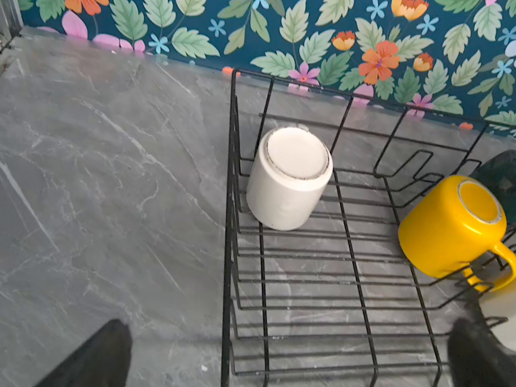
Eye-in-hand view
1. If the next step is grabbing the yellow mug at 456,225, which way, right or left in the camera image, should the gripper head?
right
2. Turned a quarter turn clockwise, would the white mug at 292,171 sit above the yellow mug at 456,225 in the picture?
yes
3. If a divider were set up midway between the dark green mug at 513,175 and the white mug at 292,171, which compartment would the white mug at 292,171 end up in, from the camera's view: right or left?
left
